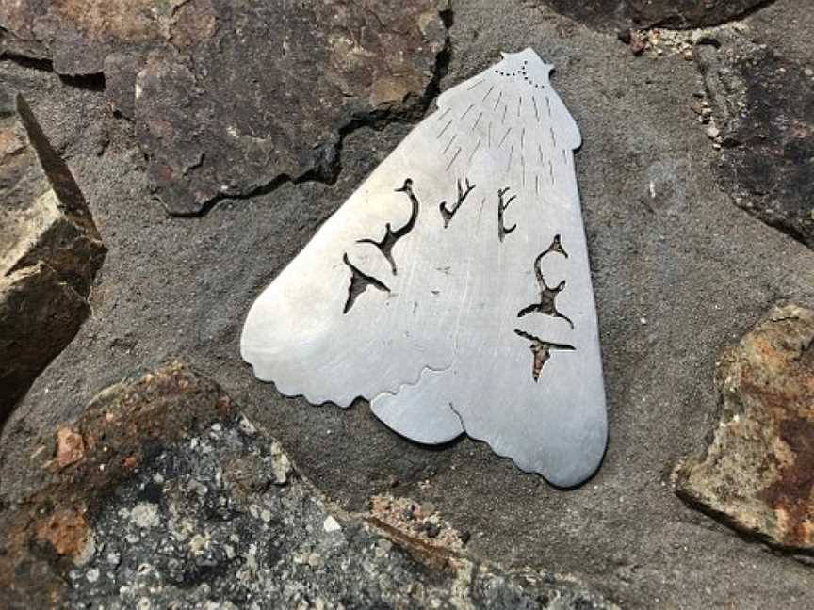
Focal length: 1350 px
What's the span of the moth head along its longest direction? 1.9 cm
